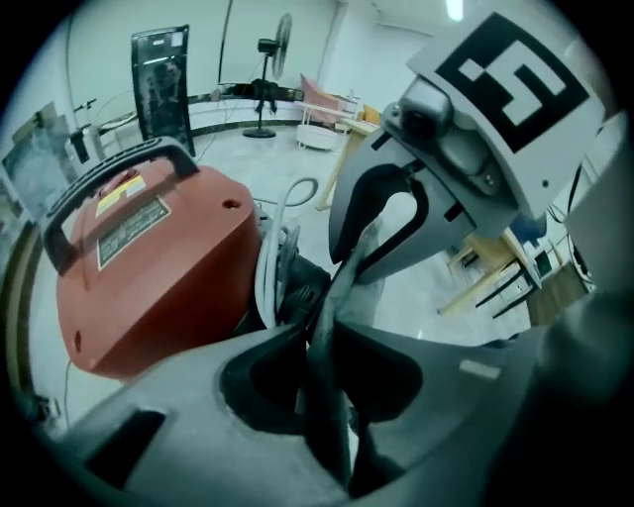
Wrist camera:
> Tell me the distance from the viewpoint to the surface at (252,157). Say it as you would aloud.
one hundred eight centimetres
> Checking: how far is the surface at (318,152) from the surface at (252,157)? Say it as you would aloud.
seventy-two centimetres
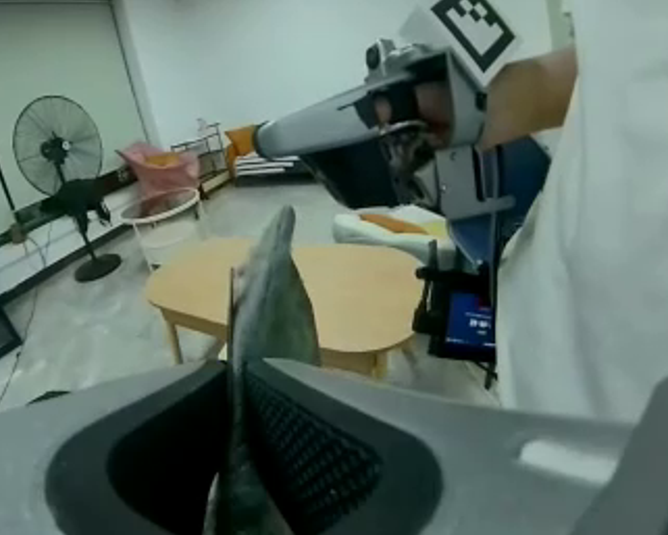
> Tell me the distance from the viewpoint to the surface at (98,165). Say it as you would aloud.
one hundred ninety-eight centimetres
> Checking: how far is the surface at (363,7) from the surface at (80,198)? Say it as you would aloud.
three hundred fifty-five centimetres
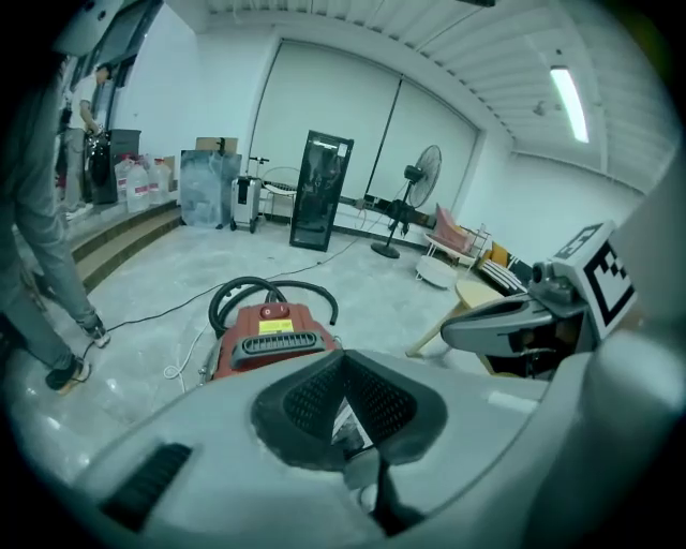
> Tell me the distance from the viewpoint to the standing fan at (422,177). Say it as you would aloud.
one hundred seventy centimetres
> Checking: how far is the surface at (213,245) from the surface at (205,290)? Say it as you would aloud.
sixty-five centimetres
